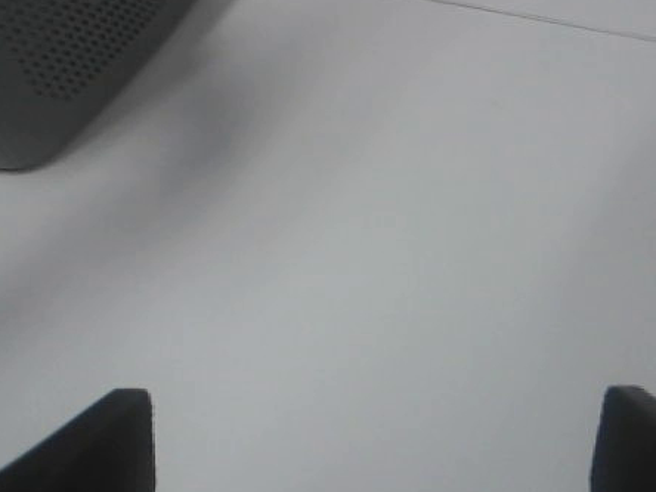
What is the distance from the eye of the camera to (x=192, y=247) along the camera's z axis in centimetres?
54.9

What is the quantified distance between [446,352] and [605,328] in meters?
0.098

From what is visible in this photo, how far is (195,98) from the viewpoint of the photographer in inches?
26.31

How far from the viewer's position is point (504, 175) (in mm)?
547

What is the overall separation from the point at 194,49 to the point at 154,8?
0.166ft

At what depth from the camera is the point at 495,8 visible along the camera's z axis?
68.3cm

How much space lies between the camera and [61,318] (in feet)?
1.717

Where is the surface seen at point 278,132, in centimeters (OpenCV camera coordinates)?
(-4.1, -9.5, 62.2)

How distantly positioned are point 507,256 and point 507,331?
0.061 m

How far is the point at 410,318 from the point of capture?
0.477 metres

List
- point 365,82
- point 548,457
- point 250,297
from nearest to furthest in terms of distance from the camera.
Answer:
point 548,457
point 250,297
point 365,82

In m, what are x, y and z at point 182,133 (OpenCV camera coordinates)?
(-0.123, -0.095, 0.638)

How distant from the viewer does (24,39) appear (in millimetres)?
585

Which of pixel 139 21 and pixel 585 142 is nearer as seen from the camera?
pixel 585 142

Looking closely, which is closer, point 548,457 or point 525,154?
point 548,457

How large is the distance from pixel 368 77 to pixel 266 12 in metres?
0.156

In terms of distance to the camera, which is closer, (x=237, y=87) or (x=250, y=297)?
(x=250, y=297)

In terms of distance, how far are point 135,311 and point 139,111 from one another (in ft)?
0.733

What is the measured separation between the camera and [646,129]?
0.554m

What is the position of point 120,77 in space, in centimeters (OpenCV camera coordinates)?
(-18.7, -15.3, 68.7)

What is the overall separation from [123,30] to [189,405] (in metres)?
0.373

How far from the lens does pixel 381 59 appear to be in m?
0.664

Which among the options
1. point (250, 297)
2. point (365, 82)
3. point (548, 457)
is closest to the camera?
point (548, 457)
